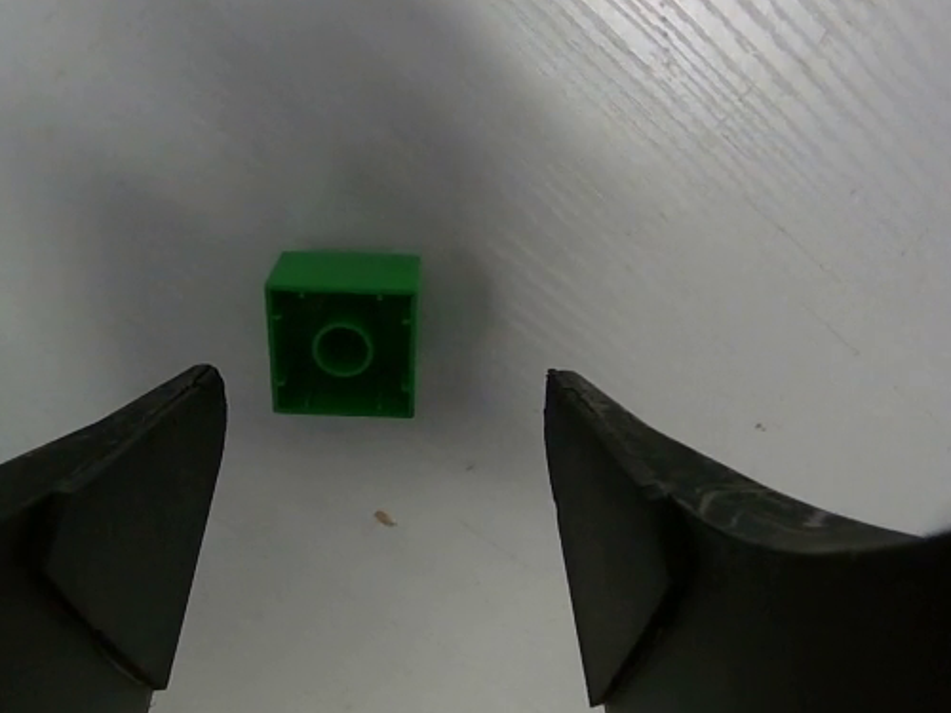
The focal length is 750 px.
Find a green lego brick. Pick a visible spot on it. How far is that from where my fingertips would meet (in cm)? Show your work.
Where the fingertips would meet: at (381, 386), depth ≈ 14.9 cm
Green lego brick: at (339, 305), depth ≈ 16.1 cm
Forward = object depth - fingertip depth = 16.1 - 14.9 = 1.2 cm
Right of the fingertips ≈ -0.9 cm
Down from the fingertips ≈ -1.6 cm
Total distance = sqrt(forward^2 + right^2 + down^2) = sqrt(1.2^2 + (-0.9)^2 + (-1.6)^2) = 2.2 cm
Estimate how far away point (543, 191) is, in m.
0.166
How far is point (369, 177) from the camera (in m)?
0.166
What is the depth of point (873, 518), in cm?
20.0
